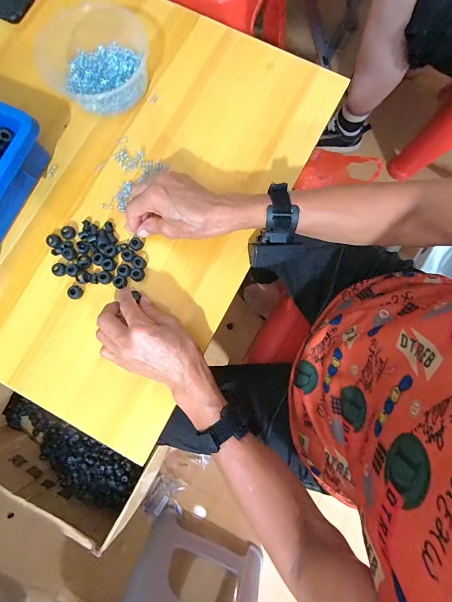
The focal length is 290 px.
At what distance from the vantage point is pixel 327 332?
0.362m

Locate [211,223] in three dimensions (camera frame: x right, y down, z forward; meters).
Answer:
(-0.015, -0.085, 0.321)

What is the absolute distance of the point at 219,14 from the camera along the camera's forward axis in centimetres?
47.2

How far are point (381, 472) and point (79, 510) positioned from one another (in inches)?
26.26

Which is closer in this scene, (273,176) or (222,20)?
(273,176)

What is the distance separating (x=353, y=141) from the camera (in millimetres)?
810

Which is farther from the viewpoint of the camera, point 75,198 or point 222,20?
point 222,20

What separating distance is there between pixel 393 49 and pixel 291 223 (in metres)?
0.479

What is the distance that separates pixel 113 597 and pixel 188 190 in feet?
3.219

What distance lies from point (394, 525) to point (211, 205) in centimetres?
30.2

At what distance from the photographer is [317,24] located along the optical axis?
0.762m

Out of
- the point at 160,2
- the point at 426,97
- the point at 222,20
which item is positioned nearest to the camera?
the point at 160,2

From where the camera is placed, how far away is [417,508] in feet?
0.537

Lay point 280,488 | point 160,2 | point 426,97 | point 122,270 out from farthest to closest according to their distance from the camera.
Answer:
1. point 426,97
2. point 160,2
3. point 122,270
4. point 280,488

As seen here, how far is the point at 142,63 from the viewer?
15.34 inches

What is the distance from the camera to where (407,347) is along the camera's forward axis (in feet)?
0.747

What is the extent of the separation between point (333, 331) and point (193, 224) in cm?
21.2

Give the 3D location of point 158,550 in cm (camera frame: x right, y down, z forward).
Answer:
(-14.4, 54.0, 64.7)

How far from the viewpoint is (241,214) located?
317 millimetres

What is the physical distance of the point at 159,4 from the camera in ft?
1.390

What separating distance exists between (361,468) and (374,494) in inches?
1.33

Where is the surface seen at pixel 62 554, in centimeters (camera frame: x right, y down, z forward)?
(-42.1, 65.7, 78.4)
